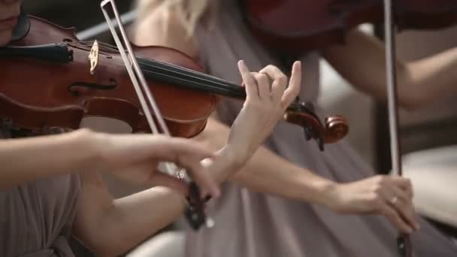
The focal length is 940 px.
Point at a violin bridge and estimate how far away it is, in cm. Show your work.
Pixel: (93, 57)
Endpoints: (92, 74), (95, 40)
Size in the image = sqrt((95 - 92)^2 + (74 - 40)^2) = 34 px
Real size ≈ 4.1 cm
Depth = focal length * real size / size in the image = 940 * 4.1 / 34 = 113.4 cm
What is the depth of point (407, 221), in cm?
121.8
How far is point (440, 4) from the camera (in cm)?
158.4
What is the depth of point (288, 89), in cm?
108.4
